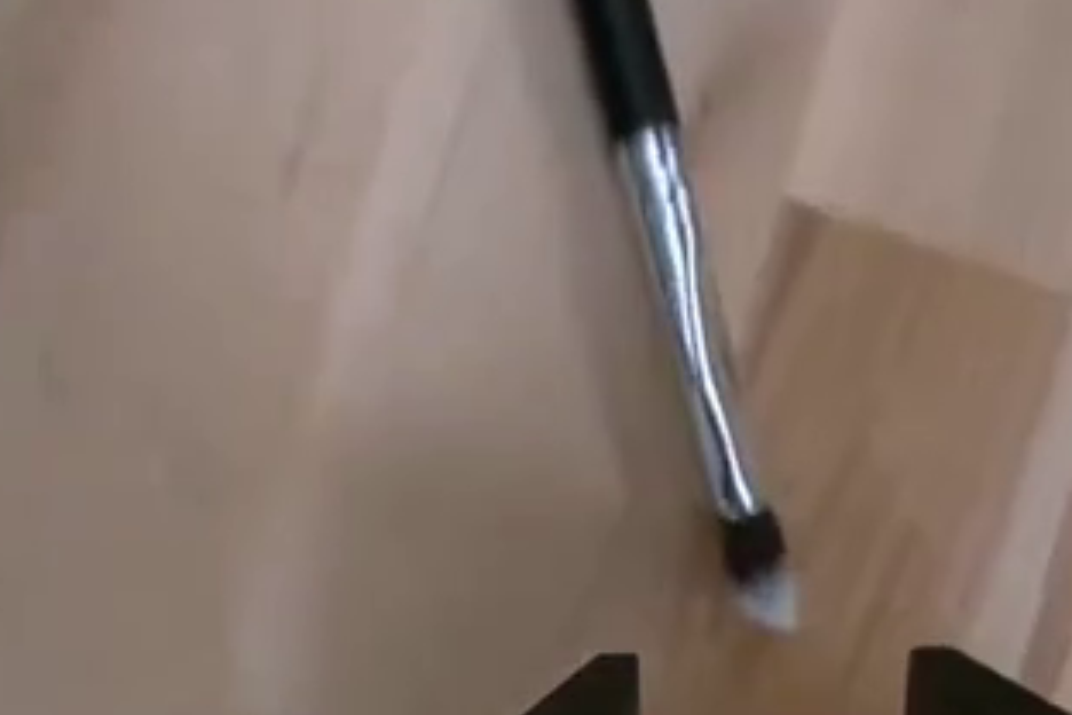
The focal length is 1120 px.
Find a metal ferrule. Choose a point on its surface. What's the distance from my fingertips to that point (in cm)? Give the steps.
Where the fingertips would meet: at (793, 688), depth ≈ 10.9 cm
Metal ferrule: at (651, 166), depth ≈ 12.1 cm
Ahead = object depth − fingertip depth = 12.1 − 10.9 = 1.2 cm
Right of the fingertips ≈ -1.4 cm
Down from the fingertips ≈ -5.4 cm
Total distance = √(ahead² + right² + down²) = √(1.2² + (-1.4)² + (-5.4)²) = 5.7 cm
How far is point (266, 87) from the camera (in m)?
0.117
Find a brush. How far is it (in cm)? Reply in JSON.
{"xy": [630, 70], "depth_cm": 12.0}
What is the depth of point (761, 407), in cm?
12.7
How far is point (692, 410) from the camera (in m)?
0.125
